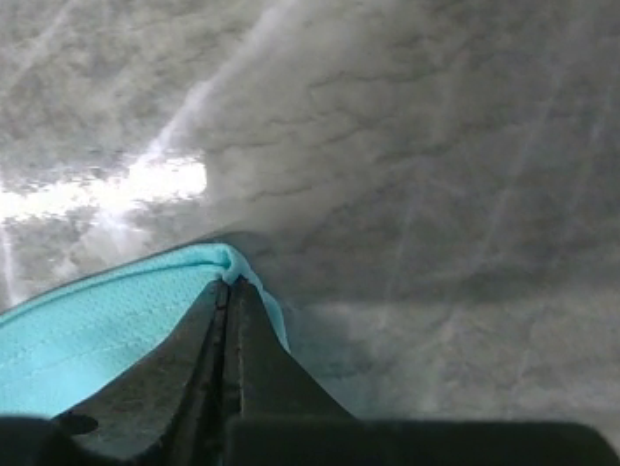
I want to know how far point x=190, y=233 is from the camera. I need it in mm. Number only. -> 147
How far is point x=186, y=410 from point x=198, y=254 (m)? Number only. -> 0.069
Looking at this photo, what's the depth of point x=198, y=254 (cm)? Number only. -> 14.9
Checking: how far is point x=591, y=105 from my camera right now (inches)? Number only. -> 5.1
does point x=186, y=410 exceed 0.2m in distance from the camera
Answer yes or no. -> No.
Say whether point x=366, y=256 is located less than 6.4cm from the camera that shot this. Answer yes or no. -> No.
